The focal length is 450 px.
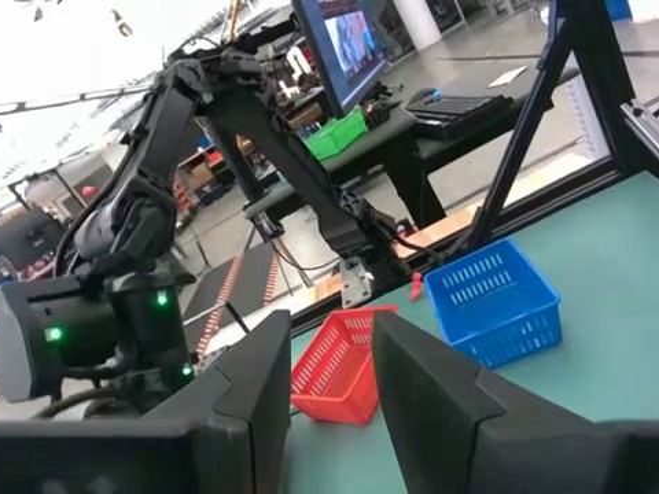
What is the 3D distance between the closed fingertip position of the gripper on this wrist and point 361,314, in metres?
0.500

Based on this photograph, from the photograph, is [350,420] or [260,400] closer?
[260,400]

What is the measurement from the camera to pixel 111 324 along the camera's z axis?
0.305 meters

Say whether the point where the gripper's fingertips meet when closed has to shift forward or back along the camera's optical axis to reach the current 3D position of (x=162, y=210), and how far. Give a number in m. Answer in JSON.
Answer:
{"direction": "forward", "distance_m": 0.230}

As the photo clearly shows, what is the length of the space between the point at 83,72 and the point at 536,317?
4665 millimetres

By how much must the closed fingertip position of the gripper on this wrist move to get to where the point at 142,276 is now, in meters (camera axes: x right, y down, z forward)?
(-0.140, 0.002, 0.210)

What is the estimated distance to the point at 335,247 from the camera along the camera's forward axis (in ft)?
2.148

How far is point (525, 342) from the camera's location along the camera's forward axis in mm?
451

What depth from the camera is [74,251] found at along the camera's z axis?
0.353 m

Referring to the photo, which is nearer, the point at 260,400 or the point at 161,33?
the point at 260,400

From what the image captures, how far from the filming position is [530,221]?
0.651 meters

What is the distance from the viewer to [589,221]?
59.1 centimetres

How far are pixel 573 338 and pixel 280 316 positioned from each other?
436mm

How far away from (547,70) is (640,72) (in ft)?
9.584

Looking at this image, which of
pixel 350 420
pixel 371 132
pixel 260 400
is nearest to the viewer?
pixel 260 400

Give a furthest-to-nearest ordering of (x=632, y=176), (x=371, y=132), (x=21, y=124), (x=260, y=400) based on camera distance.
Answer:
1. (x=21, y=124)
2. (x=371, y=132)
3. (x=632, y=176)
4. (x=260, y=400)

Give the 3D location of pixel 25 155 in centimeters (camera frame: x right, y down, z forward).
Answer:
(-296.4, -89.3, 407.9)

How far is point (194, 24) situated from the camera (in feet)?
14.078

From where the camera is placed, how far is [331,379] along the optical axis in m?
0.581

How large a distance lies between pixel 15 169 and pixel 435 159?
4.484 m

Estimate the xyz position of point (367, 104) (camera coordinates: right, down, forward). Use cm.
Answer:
(10.0, -38.4, 121.7)

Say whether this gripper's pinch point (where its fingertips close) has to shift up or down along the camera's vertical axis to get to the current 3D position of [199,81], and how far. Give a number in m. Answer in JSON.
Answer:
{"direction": "up", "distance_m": 0.182}

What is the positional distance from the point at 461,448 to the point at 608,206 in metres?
0.636

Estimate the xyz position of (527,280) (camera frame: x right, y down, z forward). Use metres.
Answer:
(0.223, 0.038, 0.520)

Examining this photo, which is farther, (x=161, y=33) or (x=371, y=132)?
(x=161, y=33)

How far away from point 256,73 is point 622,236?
456 mm

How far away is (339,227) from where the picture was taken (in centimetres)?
63.2
